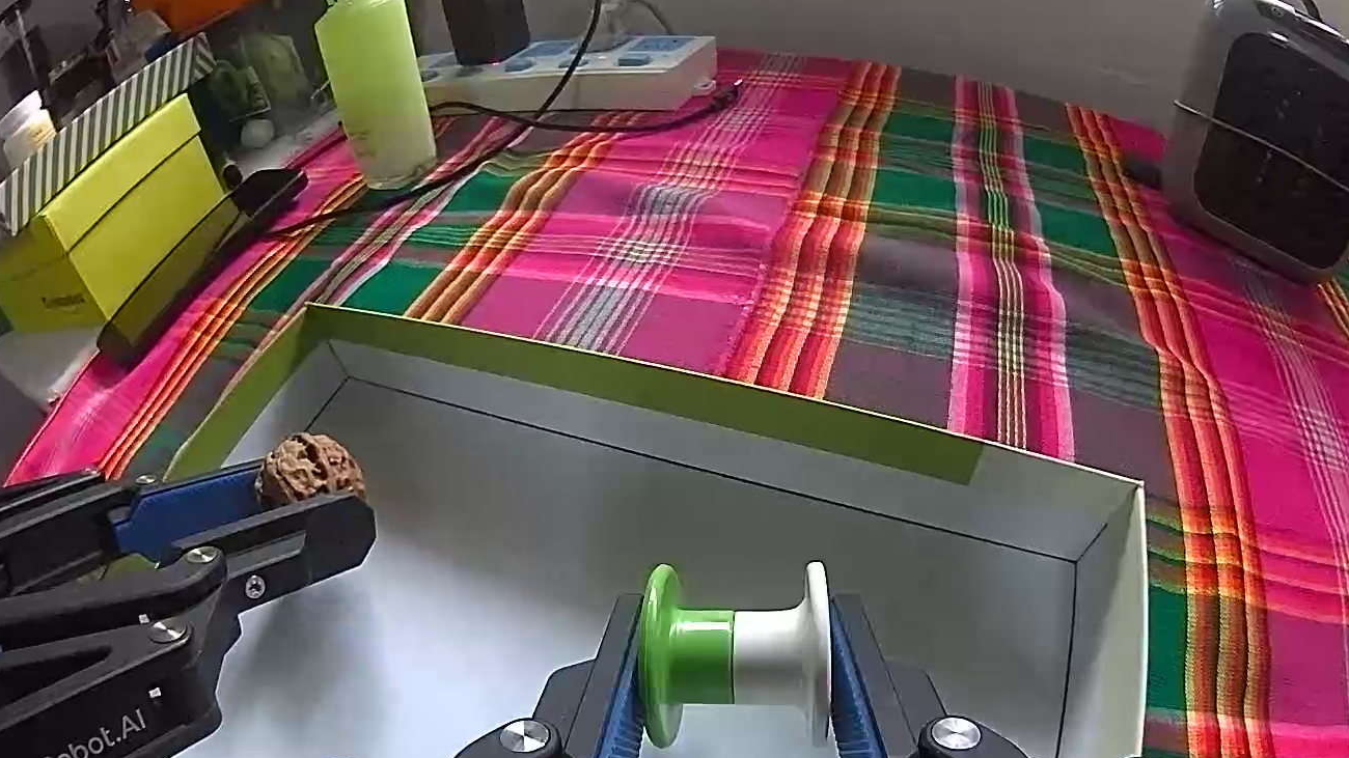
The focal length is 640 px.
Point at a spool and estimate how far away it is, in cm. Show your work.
Location: (692, 654)
Opposite edges: (640, 656), (831, 653)
Span in the image = √((831 - 640)² + (656 - 653)²) = 191 px
True span ≈ 3.0 cm
Depth = focal length × true span / span in the image = 640 × 3.0 / 191 = 10.1 cm
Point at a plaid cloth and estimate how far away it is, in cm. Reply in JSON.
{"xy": [945, 252], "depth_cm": 22.2}
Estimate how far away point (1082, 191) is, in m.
0.26
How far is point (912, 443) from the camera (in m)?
0.13
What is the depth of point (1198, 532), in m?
0.15
